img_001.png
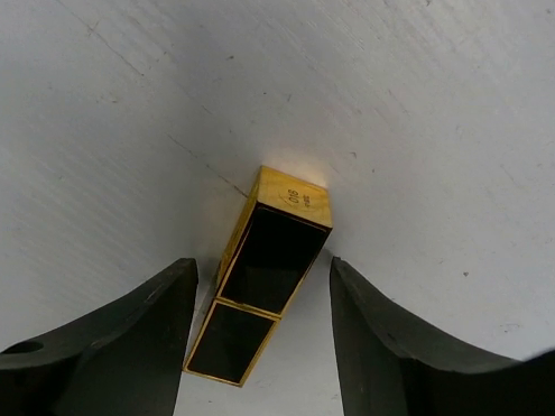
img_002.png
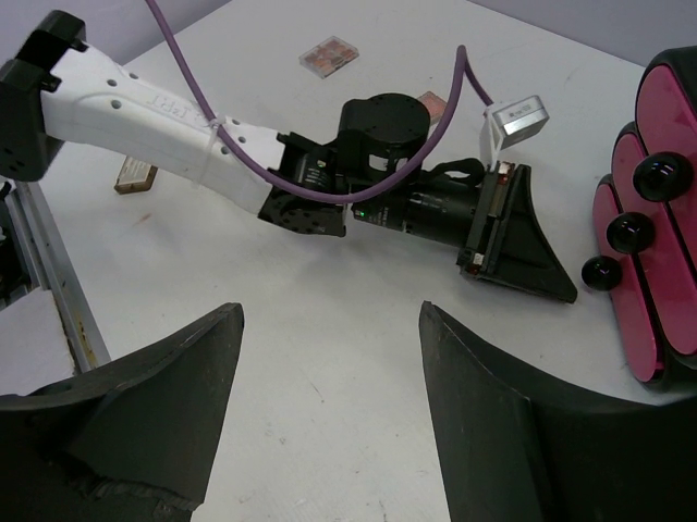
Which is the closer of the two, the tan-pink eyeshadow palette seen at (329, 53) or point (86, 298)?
point (86, 298)
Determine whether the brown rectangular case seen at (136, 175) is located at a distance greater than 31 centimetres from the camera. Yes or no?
yes
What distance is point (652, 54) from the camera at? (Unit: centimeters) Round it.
50 centimetres
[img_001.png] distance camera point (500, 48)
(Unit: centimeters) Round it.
11 centimetres
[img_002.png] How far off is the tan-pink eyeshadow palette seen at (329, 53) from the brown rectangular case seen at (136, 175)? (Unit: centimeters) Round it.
34 centimetres
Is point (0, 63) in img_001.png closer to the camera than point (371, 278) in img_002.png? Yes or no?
yes
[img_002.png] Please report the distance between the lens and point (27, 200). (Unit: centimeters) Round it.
64 centimetres
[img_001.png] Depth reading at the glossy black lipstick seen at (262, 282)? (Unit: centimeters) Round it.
13 centimetres
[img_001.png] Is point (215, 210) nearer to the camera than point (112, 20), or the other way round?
point (112, 20)
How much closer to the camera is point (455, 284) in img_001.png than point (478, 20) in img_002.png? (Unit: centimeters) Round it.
48 centimetres
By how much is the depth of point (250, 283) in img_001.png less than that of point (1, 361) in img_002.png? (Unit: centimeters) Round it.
35 centimetres
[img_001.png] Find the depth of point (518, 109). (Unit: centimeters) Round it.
12 centimetres
